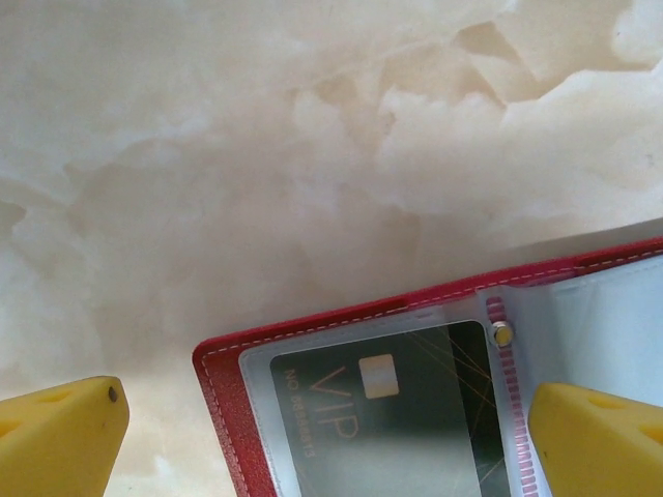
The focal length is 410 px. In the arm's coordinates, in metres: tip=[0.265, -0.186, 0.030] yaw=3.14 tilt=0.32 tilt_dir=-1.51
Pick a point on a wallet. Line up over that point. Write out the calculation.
Wallet: at (397, 396)
Spot straight below the gripper: (329, 375)
Offset right in the picture ≈ 0.018 m
Offset up in the picture ≈ -0.006 m
Picture right, in the arm's axes = (cos(yaw), sin(yaw)) = (cos(3.14), sin(3.14)) = (-1.000, 0.002)
Picture up, in the arm's axes = (-sin(yaw), cos(yaw)) = (-0.002, -1.000)
Move = offset right × picture right + offset up × picture up = 0.018 × (-1.000, 0.002) + (-0.006) × (-0.002, -1.000) = (-0.018, 0.006) m
Goal = tip + move = (0.265, -0.186) + (-0.018, 0.006) = (0.247, -0.180) m
Distance to move = √((-0.018)² + 0.006²) = 0.019 m
Lined up before moving (within 0.02 m)? 0.019 < 0.02, so yes
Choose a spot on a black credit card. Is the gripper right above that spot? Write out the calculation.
Black credit card: at (390, 414)
Spot straight below the gripper: (329, 375)
Offset right in the picture ≈ 0.016 m
Offset up in the picture ≈ -0.011 m
Picture right, in the arm's axes = (cos(yaw), sin(yaw)) = (cos(3.14), sin(3.14)) = (-1.000, 0.002)
Picture up, in the arm's axes = (-sin(yaw), cos(yaw)) = (-0.002, -1.000)
Move = offset right × picture right + offset up × picture up = 0.016 × (-1.000, 0.002) + (-0.011) × (-0.002, -1.000) = (-0.016, 0.011) m
Goal = tip + move = (0.265, -0.186) + (-0.016, 0.011) = (0.249, -0.175) m
Distance to move = √((-0.016)² + 0.011²) = 0.019 m
Lined up (within 0.02 m)? 0.019 < 0.02, so yes
